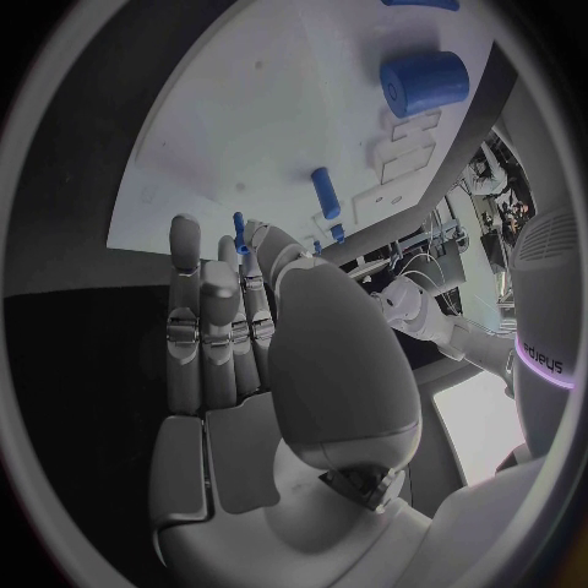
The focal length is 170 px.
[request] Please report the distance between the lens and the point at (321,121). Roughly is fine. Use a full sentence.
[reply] From the viewpoint of this photo, the point at (321,121) is 93 millimetres away.
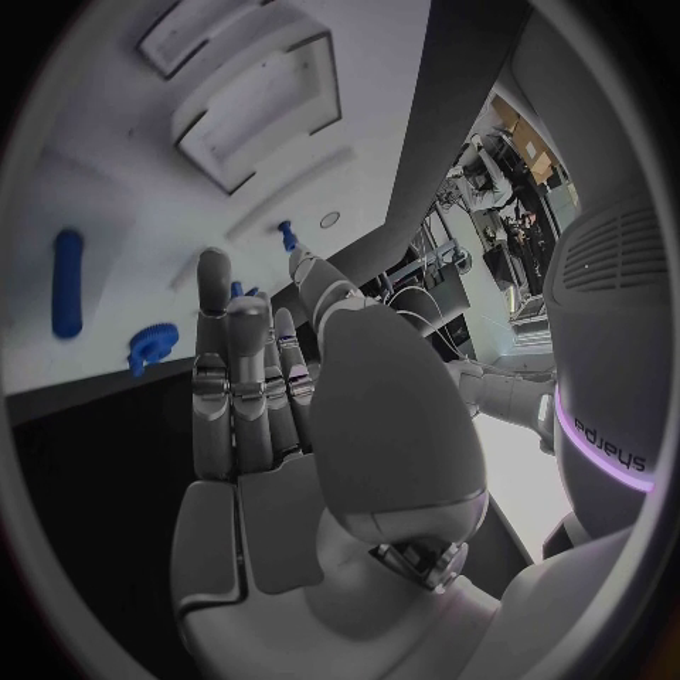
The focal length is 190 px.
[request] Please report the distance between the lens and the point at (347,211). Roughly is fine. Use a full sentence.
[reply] From the viewpoint of this photo, the point at (347,211) is 188 millimetres away.
